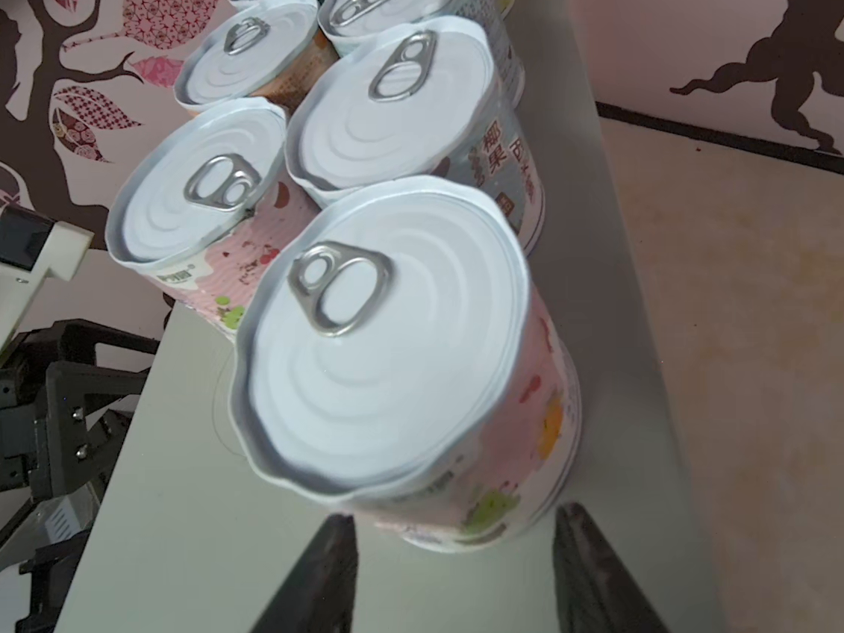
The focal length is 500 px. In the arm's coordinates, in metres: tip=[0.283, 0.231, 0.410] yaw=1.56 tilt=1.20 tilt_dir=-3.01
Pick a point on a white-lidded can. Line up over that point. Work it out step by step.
White-lidded can: at (406, 401)
Going straight down, the gripper lands at: (512, 579)
Error right in the image ≈ -0.001 m
Error up in the image ≈ 0.018 m
Image right, in the arm's axes = (cos(yaw), sin(yaw)) = (cos(1.56), sin(1.56)) = (0.011, 1.000)
Image up, in the arm's axes = (-sin(yaw), cos(yaw)) = (-1.000, 0.011)
Move = error right × image right + error up × image up = -0.001 × (0.011, 1.000) + 0.018 × (-1.000, 0.011) = (-0.018, -0.001) m
New position = tip + move = (0.283, 0.231) + (-0.018, -0.001) = (0.265, 0.230) m
Length of the move = √((-0.018)² + (-0.001)²) = 0.018 m
Lined up before the move (within 0.02 m)? 0.018 < 0.02, so yes
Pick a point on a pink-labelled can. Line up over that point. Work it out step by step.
Pink-labelled can: at (212, 208)
Going straight down, the gripper lands at: (512, 579)
Error right in the image ≈ -0.076 m
Error up in the image ≈ 0.094 m
Image right, in the arm's axes = (cos(yaw), sin(yaw)) = (cos(1.56), sin(1.56)) = (0.011, 1.000)
Image up, in the arm's axes = (-sin(yaw), cos(yaw)) = (-1.000, 0.011)
Move = error right × image right + error up × image up = -0.076 × (0.011, 1.000) + 0.094 × (-1.000, 0.011) = (-0.095, -0.075) m
New position = tip + move = (0.283, 0.231) + (-0.095, -0.075) = (0.188, 0.156) m
Length of the move = √((-0.095)² + (-0.075)²) = 0.121 m
Lined up before the move (within 0.02 m)? 0.121 ≥ 0.02, so no
